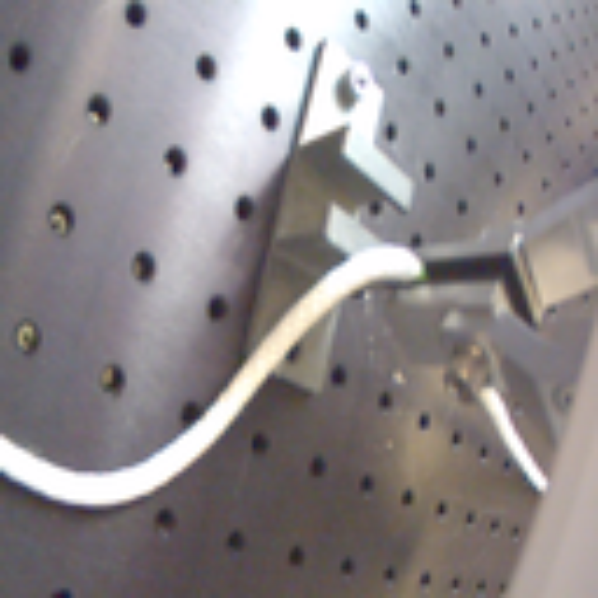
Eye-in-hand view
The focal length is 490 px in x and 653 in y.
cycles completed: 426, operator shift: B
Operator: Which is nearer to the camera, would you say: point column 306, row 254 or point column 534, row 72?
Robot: point column 306, row 254
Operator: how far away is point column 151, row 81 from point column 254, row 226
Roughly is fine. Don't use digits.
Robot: two inches
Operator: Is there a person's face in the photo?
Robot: No, there is no face in view.
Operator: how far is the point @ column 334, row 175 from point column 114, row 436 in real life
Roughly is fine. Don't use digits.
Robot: three inches
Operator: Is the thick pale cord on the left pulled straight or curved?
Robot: Curved
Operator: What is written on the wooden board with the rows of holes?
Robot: The board looks metal, not wooden, and no writing is visible.
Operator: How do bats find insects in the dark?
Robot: Many bats make high-pitched calls and listen for the echoes.
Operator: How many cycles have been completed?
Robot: 426 cycles
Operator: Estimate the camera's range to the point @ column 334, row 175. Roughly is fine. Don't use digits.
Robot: six inches
